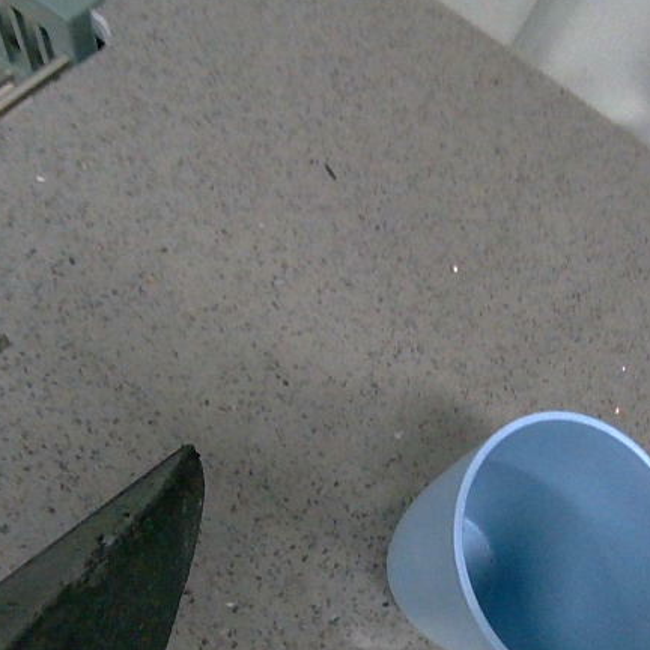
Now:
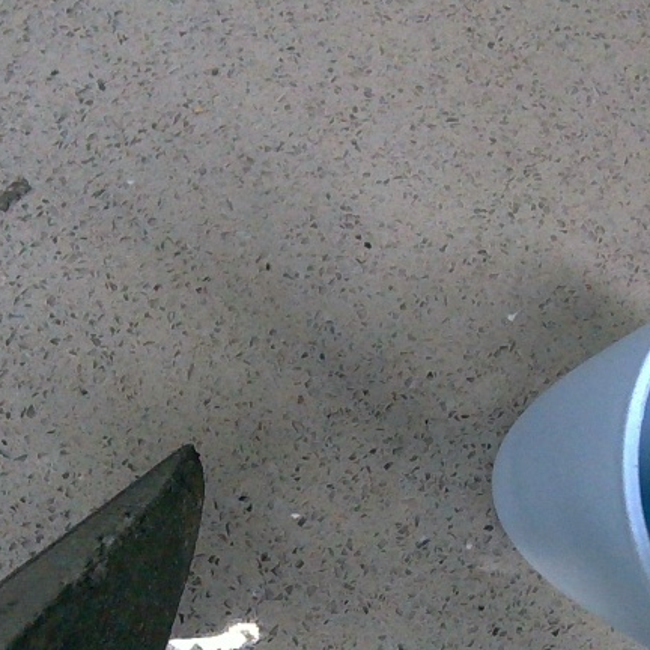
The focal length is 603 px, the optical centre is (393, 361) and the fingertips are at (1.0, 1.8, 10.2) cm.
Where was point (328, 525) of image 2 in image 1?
[257, 611]
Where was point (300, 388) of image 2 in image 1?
[233, 499]
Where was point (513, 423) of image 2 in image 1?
[401, 518]
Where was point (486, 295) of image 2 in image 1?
[378, 419]
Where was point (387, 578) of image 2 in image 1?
out of view
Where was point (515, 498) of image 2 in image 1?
[400, 579]
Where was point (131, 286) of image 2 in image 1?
[94, 421]
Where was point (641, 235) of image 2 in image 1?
[494, 369]
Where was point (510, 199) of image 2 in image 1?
[395, 344]
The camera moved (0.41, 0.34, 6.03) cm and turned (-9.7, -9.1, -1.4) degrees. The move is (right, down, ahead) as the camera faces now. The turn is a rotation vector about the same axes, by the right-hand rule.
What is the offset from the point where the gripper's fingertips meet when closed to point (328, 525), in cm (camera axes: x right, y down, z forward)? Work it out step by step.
Same point in image 1: (257, 611)
Lens distortion: small
With the camera's turn undone = (257, 611) rotated by (9.7, 9.1, 1.4) degrees = (355, 492)
Shift in y = 492 - 525 = -33 px
Pixels from centre = 492 - 361 = 131 px
Depth = (focal length * move down - pixels from centre * move ahead) / shift = (603 * 0.34 - 131 * 6.03) / (-33) = (205.02 - 789.93) / (-33) = -584.91 / (-33) = 17.7 cm
Right of the camera = (x - centre x) * depth / focal length = (328 - 393) * 17.7 / 603 = -1.9 cm
Down from the camera = (y - centre y) * depth / focal length = (525 - 361) * 17.7 / 603 = 4.8 cm
From the fingertips = (right, down, depth) - fingertips = (-1.9, 4.8, 17.7) - (1.0, 1.8, 10.2) = (-2.9, 3.0, 7.5) cm
Would the fingertips close on that exact spot? no
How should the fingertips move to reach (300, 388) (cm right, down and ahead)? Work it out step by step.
Same point in image 1: (233, 499)
Lens distortion: small
With the camera's turn undone = (233, 499) rotated by (9.7, 9.1, 1.4) degrees = (333, 389)
Shift in x = 333 - 300 = 33 px
Pixels from centre = 333 - 393 = -60 px
Depth = (focal length * move right - pixels from centre * move ahead) / shift = (603 * 0.41 - (-60) * 6.03) / 33 = (247.23 - (-361.8)) / 33 = 609.03 / 33 = 18.5 cm
Right of the camera = (x - centre x) * depth / focal length = (300 - 393) * 18.5 / 603 = -2.9 cm
Down from the camera = (y - centre y) * depth / focal length = (388 - 361) * 18.5 / 603 = 0.8 cm
From the fingertips = (right, down, depth) - fingertips = (-2.9, 0.8, 18.5) - (1.0, 1.8, 10.2) = (-3.9, -1.0, 8.3) cm
Would the fingertips close on that exact spot? no
